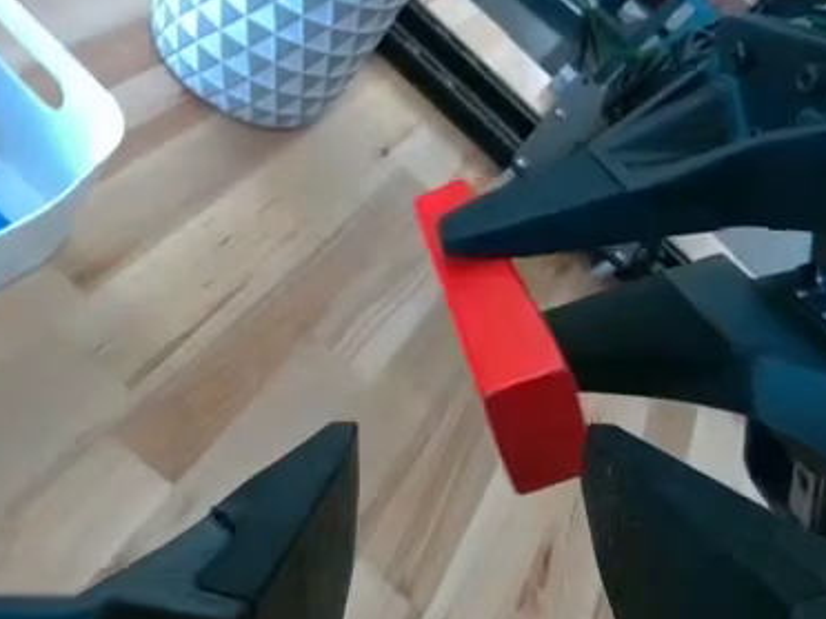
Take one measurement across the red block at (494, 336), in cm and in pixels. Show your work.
Physical size ≈ 1.4 cm
Edges: (462, 348), (542, 320)
Apparent size = √((542 − 462)² + (348 − 320)²) = 85 px
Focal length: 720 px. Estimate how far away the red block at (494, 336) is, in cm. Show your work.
Depth = focal length × physical size ÷ apparent size = 720 × 1.4 ÷ 85 = 11.9 cm
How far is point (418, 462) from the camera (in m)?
0.398
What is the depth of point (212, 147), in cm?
43.2
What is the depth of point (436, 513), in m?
0.388
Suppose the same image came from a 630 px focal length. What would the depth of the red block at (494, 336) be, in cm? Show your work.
Depth = focal length × physical size ÷ apparent size = 630 × 1.4 ÷ 85 = 10.4 cm
